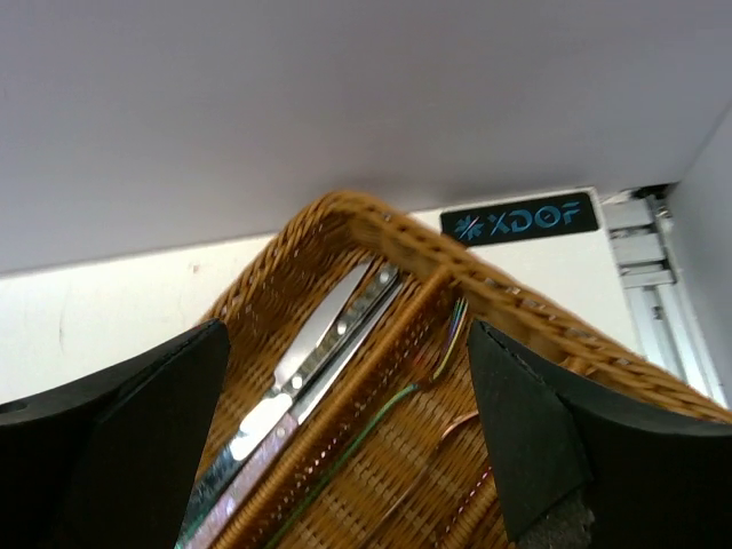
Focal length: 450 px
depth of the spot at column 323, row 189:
325 mm.
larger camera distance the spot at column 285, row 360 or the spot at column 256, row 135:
The spot at column 285, row 360.
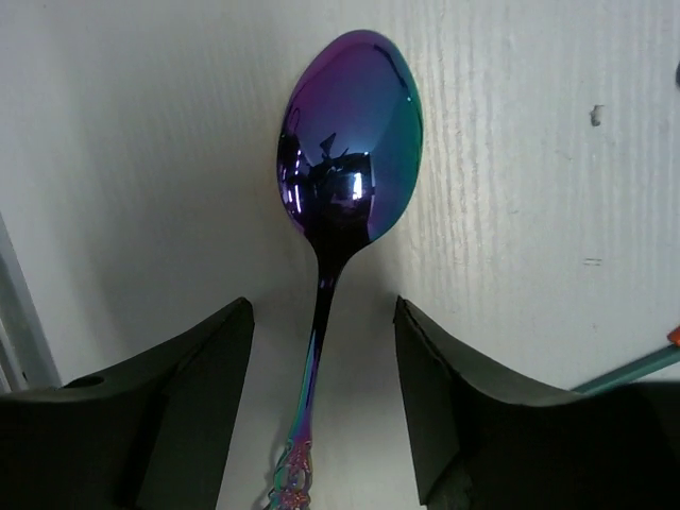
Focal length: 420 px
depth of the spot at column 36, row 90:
133 mm.
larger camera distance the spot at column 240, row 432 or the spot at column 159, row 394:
The spot at column 240, row 432.
